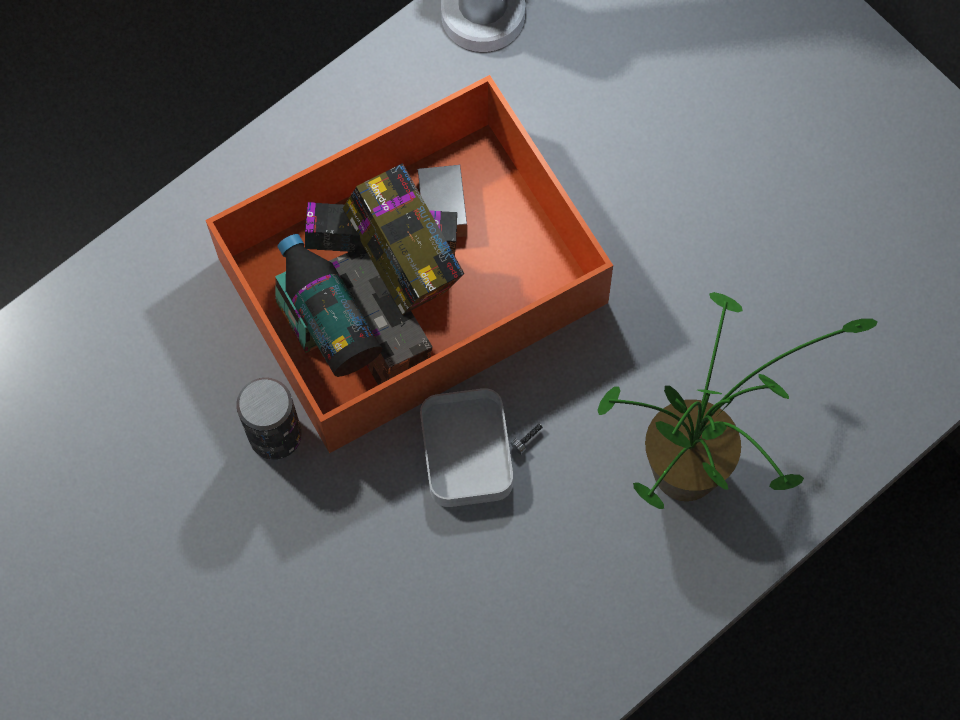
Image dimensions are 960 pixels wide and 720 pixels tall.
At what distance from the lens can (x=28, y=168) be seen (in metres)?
3.561

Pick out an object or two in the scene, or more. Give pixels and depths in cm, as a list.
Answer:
- bottle (327,309): 230.9 cm

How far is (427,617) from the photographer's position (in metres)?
2.325

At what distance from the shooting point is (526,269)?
247.8 cm

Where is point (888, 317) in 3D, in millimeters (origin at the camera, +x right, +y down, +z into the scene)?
(514, -53, 2453)

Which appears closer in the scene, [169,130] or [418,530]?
[418,530]

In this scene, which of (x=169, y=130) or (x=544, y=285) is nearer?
(x=544, y=285)

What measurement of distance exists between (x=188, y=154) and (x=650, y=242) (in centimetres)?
133.0

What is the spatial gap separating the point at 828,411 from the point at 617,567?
1.085 feet

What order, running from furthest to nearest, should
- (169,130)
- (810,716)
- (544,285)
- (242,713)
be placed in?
(169,130), (810,716), (544,285), (242,713)

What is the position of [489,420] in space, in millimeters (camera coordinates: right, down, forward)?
(12, 75, 2408)

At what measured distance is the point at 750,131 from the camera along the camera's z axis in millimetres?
2546

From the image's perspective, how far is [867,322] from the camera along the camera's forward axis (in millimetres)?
2061

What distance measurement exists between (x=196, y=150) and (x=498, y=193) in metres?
1.197

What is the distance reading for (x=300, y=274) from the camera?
7.619 feet

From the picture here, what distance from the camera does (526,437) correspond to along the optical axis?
2.389 metres

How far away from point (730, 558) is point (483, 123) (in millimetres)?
652

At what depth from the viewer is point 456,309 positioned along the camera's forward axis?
2460 millimetres
